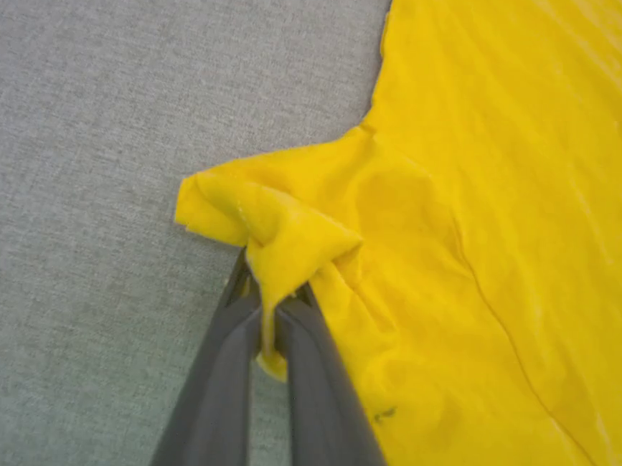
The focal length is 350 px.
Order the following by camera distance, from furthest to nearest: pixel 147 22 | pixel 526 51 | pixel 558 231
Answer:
pixel 526 51 → pixel 558 231 → pixel 147 22

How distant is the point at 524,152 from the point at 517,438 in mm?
116

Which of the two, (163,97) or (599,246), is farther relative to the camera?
(599,246)

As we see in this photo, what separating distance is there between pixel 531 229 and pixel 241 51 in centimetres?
14.4

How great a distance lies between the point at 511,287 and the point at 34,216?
180mm

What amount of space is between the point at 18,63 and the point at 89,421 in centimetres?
13.7

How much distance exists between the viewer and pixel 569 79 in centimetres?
18.7

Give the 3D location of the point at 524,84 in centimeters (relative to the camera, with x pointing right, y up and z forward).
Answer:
(10.0, 7.0, 17.8)

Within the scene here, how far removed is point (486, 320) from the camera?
5.62 inches

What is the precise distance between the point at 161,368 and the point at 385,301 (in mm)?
82

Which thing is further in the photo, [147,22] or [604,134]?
[604,134]

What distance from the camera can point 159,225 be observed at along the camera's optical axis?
12.1 cm

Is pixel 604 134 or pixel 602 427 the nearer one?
pixel 602 427

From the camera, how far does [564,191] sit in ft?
0.551

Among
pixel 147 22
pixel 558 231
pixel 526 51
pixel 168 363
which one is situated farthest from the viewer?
pixel 526 51

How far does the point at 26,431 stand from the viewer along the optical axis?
98 mm

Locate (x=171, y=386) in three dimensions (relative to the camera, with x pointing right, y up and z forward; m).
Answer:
(-0.047, -0.052, 0.113)

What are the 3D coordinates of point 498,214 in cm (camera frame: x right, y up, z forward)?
(7.6, 0.8, 15.6)

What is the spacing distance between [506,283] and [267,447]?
0.358ft

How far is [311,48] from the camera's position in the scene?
0.159m

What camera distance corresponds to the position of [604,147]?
18.3cm

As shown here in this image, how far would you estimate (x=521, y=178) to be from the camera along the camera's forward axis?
0.165 metres

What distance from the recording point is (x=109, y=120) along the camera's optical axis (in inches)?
4.87
